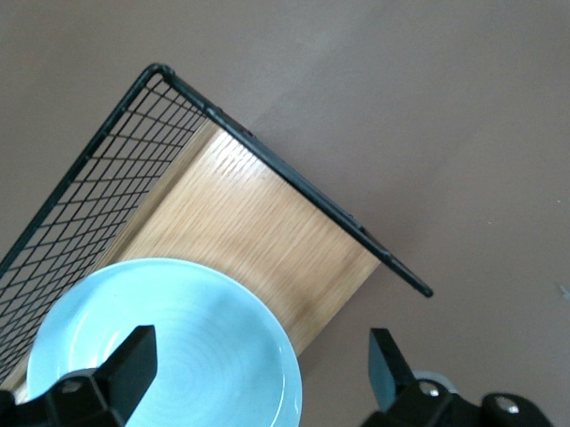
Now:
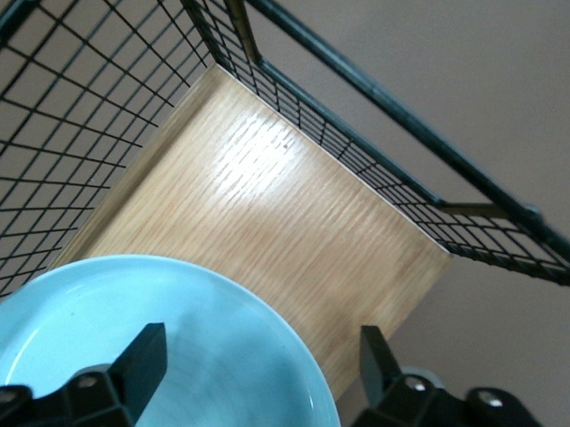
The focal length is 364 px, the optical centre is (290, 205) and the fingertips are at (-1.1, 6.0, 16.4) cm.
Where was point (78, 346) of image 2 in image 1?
[119, 317]
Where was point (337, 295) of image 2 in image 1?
[300, 282]
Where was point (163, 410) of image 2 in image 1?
[181, 360]
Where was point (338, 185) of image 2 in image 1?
[301, 207]
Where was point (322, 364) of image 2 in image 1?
[290, 330]
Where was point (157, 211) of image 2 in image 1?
[172, 223]
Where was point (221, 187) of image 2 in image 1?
[218, 207]
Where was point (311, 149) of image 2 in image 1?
[281, 181]
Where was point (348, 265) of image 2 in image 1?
[309, 262]
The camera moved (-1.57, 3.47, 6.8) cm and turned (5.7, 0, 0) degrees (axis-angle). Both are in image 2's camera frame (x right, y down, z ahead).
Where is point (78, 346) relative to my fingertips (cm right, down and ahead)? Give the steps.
In image 1: (119, 317)
Lens distortion: small
With the camera's turn undone = (119, 317) rotated by (-5.7, 0, 0) degrees = (113, 358)
Parallax in x = 113 - 78 = 35 px
Pixels from centre = 113 - 290 = -177 px
Depth = (focal length * move right - pixels from centre * move ahead) / parallax = (364 * (-1.57) - (-177) * 6.8) / 35 = (-571.48 - (-1203.6)) / 35 = 632.12 / 35 = 18.1 cm
Right of the camera = (x - centre x) * depth / focal length = (78 - 290) * 18.1 / 364 = -10.5 cm
Down from the camera = (y - centre y) * depth / focal length = (346 - 205) * 18.1 / 364 = 7.0 cm
Offset = (right, down, depth) - fingertips = (-10.5, 7.0, 18.1) - (-1.1, 6.0, 16.4) = (-9.4, 1.0, 1.7) cm
Between the fingers? no
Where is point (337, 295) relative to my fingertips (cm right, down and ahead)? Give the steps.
In image 1: (300, 282)
Lens distortion: small
With the camera's turn undone = (300, 282) rotated by (-5.7, 0, 0) degrees = (300, 321)
Parallax in x = 300 - 337 = -37 px
Pixels from centre = 300 - 290 = 10 px
Depth = (focal length * move right - pixels from centre * move ahead) / parallax = (364 * (-1.57) - 10 * 6.8) / (-37) = (-571.48 - 68) / (-37) = -639.48 / (-37) = 17.3 cm
Right of the camera = (x - centre x) * depth / focal length = (337 - 290) * 17.3 / 364 = 2.2 cm
Down from the camera = (y - centre y) * depth / focal length = (295 - 205) * 17.3 / 364 = 4.3 cm
Offset = (right, down, depth) - fingertips = (2.2, 4.3, 17.3) - (-1.1, 6.0, 16.4) = (3.3, -1.7, 0.9) cm
Between the fingers? maybe
